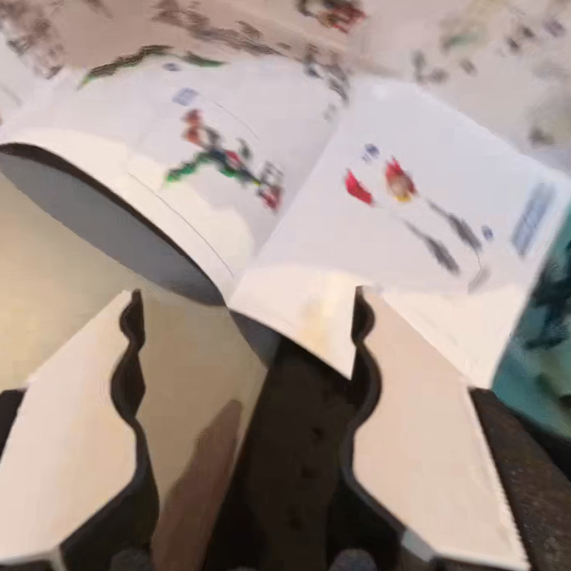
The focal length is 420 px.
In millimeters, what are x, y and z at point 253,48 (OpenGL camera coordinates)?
(-19, 122, -237)

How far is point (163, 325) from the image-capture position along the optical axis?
0.618ft

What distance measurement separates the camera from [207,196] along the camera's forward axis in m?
0.194

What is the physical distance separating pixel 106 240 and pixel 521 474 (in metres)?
0.174

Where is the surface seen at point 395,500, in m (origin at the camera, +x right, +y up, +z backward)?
(0.017, -0.035, -0.066)

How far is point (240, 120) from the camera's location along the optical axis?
0.216 m

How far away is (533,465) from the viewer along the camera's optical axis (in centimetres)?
7.4

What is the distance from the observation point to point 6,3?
0.642 feet

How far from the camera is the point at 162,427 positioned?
0.169 m

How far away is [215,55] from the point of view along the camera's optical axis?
0.741ft

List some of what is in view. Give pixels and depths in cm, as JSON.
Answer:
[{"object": "open instruction booklet", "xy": [221, 168], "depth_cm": 20.2}]

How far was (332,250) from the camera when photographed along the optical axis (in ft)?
0.746

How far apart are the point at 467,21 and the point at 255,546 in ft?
0.832
